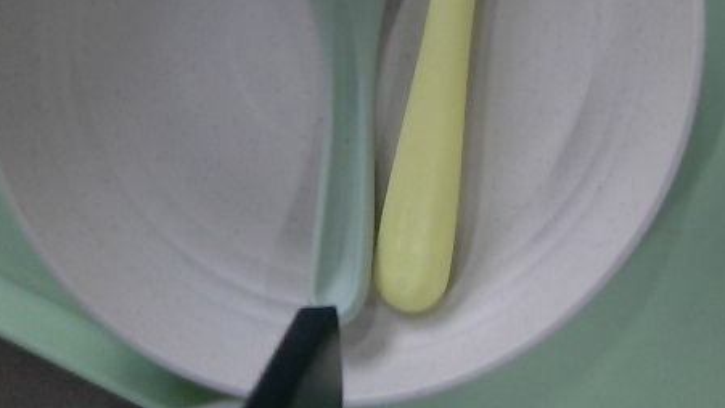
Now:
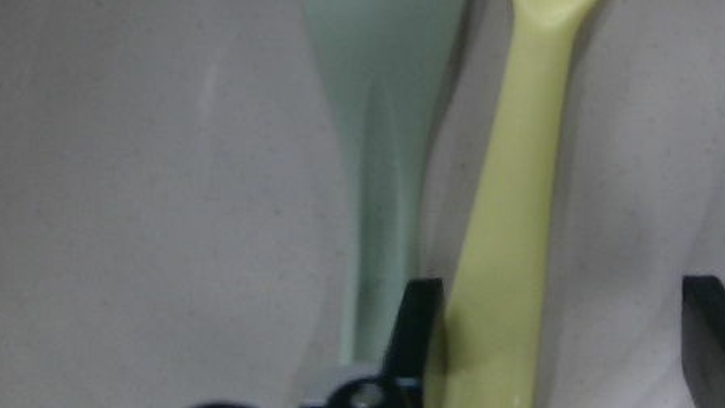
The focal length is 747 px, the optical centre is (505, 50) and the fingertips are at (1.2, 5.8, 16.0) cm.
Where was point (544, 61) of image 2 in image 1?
out of view
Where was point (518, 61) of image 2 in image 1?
out of view
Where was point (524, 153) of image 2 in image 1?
[446, 39]
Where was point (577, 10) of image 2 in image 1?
out of view
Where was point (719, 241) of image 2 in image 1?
[597, 111]
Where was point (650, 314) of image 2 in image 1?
[547, 168]
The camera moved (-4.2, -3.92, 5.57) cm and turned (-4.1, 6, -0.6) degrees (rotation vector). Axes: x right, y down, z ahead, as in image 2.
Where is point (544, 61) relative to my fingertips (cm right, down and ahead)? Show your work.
Same point in image 1: out of view, so can't triangulate
Depth: about 15.2 cm
Right of the camera = (x - centre x) * depth / focal length = (544 - 505) * 15.2 / 747 = 0.8 cm
Down from the camera = (y - centre y) * depth / focal length = (61 - 50) * 15.2 / 747 = 0.2 cm
From the fingertips = (right, down, depth) - fingertips = (0.8, 0.2, 15.2) - (1.2, 5.8, 16.0) = (-0.4, -5.6, -0.8) cm
Between the fingers? no
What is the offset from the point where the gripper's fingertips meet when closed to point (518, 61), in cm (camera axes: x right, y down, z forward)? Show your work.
Same point in image 1: out of view, so can't triangulate
Depth: about 15.2 cm
Right of the camera = (x - centre x) * depth / focal length = (518 - 505) * 15.2 / 747 = 0.3 cm
Down from the camera = (y - centre y) * depth / focal length = (61 - 50) * 15.2 / 747 = 0.2 cm
From the fingertips = (right, down, depth) - fingertips = (0.3, 0.2, 15.2) - (1.2, 5.8, 16.0) = (-0.9, -5.6, -0.8) cm
Between the fingers? no
